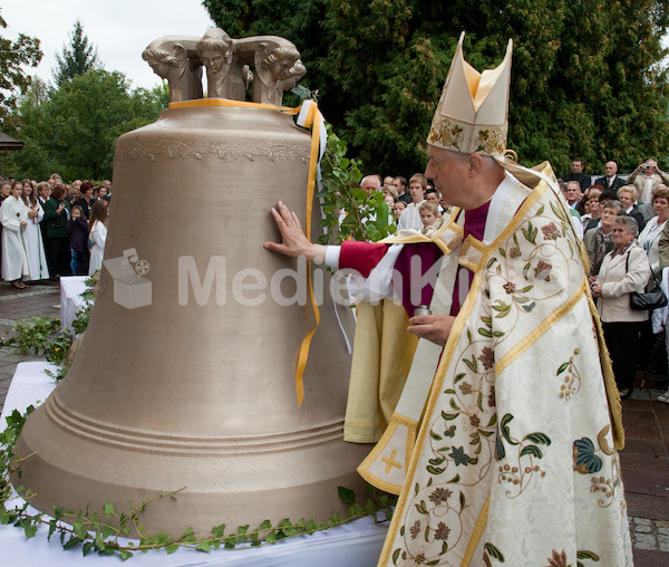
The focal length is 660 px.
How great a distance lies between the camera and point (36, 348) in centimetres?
586

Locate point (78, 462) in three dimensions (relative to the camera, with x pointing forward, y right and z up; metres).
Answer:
(2.09, -0.81, -0.56)

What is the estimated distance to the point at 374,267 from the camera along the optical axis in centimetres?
215

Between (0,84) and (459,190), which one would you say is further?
(0,84)

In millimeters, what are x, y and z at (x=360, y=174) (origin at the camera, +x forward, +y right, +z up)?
(2365, 93, 387)

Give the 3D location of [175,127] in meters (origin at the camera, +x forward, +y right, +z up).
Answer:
(2.18, -0.52, 0.51)

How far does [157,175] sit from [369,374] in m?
0.96

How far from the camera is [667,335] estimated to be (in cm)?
578

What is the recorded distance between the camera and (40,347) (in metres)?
5.76

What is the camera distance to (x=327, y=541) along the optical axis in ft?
6.61

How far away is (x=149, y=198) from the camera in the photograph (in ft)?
7.20

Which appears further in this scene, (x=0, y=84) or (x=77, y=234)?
(x=0, y=84)

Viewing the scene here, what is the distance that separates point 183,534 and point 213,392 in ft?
1.40

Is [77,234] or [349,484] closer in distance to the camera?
[349,484]

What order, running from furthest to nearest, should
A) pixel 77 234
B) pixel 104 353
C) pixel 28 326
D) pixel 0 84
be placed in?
1. pixel 0 84
2. pixel 77 234
3. pixel 28 326
4. pixel 104 353

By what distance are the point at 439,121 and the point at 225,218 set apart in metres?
0.75

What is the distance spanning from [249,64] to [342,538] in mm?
1654

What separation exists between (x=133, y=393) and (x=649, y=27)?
16814 mm

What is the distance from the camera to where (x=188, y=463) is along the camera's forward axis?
2.01 meters

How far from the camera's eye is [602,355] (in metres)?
1.95

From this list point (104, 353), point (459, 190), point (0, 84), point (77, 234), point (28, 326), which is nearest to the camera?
point (459, 190)

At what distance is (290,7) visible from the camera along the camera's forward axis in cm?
1507

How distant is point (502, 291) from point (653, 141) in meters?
16.0
